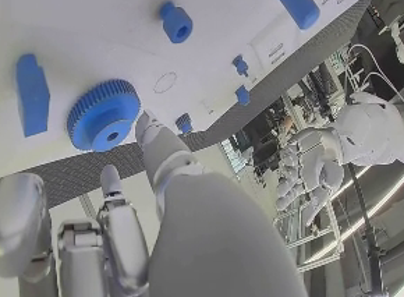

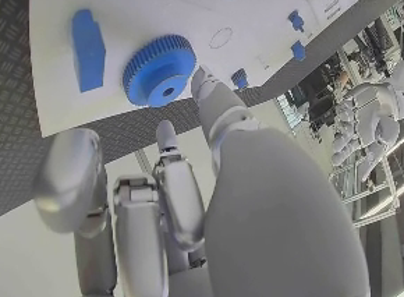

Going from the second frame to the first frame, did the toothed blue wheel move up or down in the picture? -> down
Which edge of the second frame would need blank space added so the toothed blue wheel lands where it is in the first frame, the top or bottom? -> top
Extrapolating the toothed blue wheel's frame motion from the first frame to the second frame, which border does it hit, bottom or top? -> top
